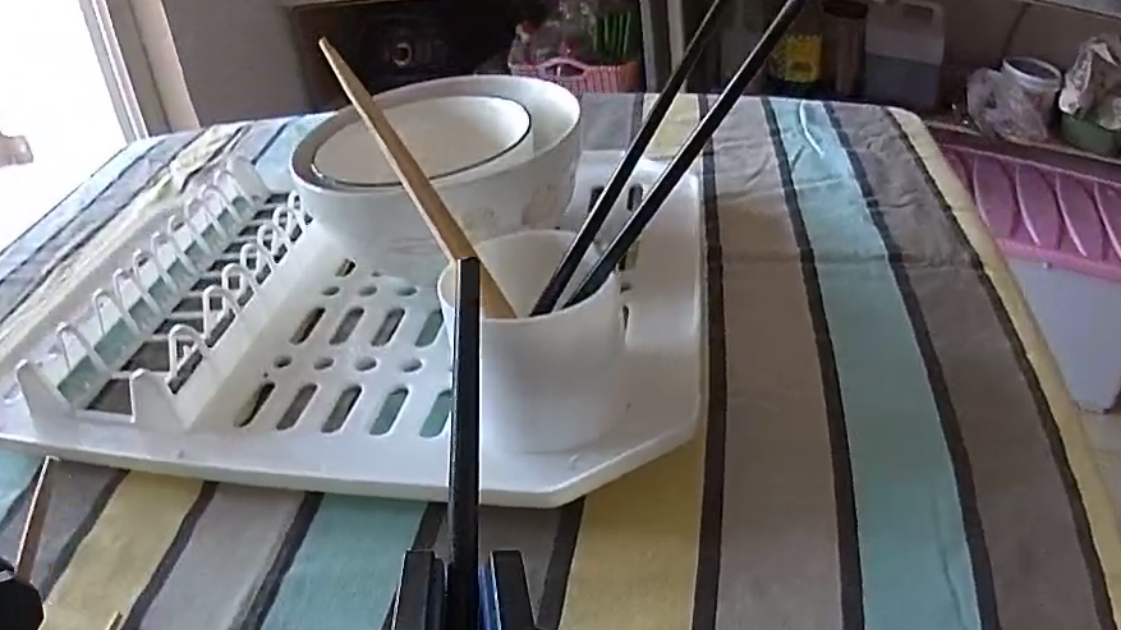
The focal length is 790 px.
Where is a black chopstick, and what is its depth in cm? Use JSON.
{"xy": [588, 238], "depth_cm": 29.8}
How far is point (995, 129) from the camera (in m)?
1.17
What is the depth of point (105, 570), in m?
0.30
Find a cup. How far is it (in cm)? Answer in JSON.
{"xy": [554, 394], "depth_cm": 28.1}
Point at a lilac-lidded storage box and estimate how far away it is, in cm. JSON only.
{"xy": [1085, 251], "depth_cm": 95.9}
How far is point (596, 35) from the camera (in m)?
1.24
